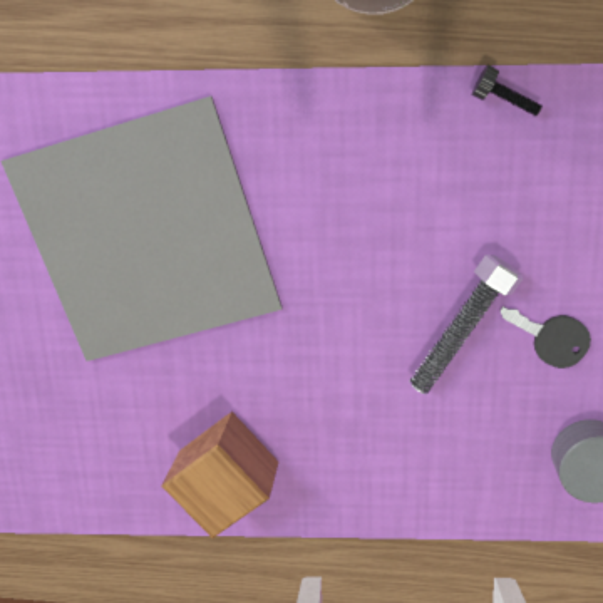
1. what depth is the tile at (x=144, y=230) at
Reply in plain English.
Roughly 35.1 centimeters from the viewpoint.
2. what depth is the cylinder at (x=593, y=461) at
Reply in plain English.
Roughly 36.0 centimeters from the viewpoint.
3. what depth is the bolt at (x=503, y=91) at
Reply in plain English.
Roughly 31.8 centimeters from the viewpoint.
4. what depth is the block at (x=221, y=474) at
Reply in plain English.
Roughly 35.1 centimeters from the viewpoint.
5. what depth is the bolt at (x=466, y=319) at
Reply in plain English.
Roughly 34.6 centimeters from the viewpoint.
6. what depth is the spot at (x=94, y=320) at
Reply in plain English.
Roughly 36.6 centimeters from the viewpoint.
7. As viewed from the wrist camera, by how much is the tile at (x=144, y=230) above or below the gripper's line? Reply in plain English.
The tile at (x=144, y=230) is 3.8 centimeters up.
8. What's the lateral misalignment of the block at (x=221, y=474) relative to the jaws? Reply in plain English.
I'd say 7.6 centimeters left.
